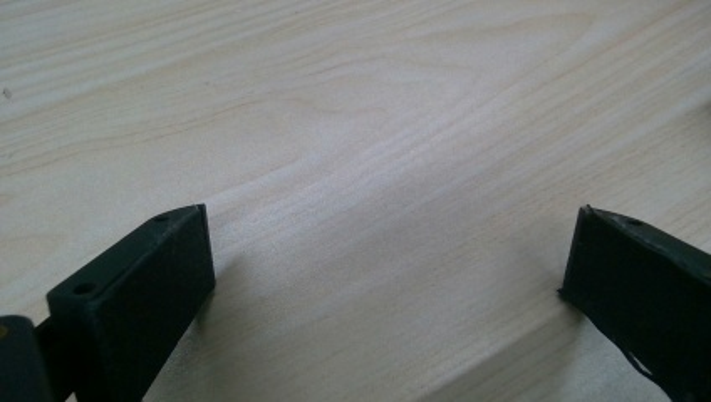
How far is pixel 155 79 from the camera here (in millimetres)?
130

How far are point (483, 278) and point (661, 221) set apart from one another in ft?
0.186

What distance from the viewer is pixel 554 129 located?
119mm

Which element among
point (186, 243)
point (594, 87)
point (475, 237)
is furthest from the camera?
point (594, 87)

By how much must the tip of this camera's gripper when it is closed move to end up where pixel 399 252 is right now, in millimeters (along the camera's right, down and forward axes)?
(2, 8, -11)

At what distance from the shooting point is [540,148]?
0.380 feet

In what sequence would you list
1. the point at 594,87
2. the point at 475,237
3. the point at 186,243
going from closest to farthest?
1. the point at 186,243
2. the point at 475,237
3. the point at 594,87

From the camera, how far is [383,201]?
0.108m

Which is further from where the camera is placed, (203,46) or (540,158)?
(203,46)

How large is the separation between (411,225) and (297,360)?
0.047m

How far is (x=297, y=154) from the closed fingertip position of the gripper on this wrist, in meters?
0.036

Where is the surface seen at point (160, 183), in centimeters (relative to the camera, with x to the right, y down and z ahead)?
(-6.0, -0.5, 11.1)

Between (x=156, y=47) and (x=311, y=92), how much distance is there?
65mm

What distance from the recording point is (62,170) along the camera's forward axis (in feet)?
0.373

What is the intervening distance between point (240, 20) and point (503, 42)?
4.04 inches

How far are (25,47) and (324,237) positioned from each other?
13.9cm

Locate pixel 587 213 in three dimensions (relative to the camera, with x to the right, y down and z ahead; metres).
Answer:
(0.050, 0.003, 0.078)

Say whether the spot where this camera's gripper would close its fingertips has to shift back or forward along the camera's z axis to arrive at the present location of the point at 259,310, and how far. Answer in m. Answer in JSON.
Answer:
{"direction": "back", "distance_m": 0.018}

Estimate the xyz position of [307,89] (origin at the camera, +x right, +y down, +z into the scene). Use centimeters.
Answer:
(-1.6, -3.9, 12.7)

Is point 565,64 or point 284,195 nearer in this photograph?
point 284,195

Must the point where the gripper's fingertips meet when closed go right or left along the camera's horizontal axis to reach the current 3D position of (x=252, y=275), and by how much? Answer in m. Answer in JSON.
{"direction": "left", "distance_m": 0.038}

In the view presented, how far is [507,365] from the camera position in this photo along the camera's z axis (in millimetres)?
88

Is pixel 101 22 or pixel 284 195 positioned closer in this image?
pixel 284 195

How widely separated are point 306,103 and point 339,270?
2.35 inches

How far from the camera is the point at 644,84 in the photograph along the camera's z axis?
127mm

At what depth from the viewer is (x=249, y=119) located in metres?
0.122

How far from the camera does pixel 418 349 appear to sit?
0.090 meters
